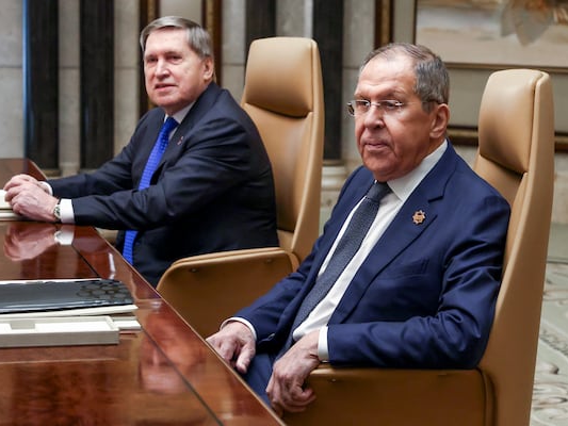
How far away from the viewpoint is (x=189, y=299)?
3711 millimetres

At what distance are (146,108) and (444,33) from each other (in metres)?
2.18

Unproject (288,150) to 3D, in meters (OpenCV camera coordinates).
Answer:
(0.02, -0.22, 4.11)

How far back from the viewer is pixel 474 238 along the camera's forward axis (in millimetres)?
2499

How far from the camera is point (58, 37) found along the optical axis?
26.2ft

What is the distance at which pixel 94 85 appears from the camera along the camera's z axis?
804cm

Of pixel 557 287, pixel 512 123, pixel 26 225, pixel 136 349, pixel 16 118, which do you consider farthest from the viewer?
pixel 16 118

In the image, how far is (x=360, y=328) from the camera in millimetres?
2481

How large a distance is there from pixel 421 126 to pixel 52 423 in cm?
137

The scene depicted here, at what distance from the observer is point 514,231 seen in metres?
2.49

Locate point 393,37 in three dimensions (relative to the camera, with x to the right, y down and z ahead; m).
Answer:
(0.79, -1.26, 8.29)

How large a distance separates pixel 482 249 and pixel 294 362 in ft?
1.55

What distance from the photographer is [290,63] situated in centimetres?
399

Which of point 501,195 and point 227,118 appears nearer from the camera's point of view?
point 501,195

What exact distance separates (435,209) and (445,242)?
0.12 metres

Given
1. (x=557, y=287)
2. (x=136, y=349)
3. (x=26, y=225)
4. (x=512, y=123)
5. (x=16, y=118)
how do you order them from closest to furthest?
1. (x=136, y=349)
2. (x=512, y=123)
3. (x=26, y=225)
4. (x=557, y=287)
5. (x=16, y=118)

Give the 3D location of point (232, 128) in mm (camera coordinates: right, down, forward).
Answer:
(-176, -291, 3963)

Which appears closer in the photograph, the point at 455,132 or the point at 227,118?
the point at 227,118

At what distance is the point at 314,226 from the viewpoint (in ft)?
12.9

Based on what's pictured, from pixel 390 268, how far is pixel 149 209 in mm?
1375

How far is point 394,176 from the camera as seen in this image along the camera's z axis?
2.75m

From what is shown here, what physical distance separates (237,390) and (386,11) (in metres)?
6.70
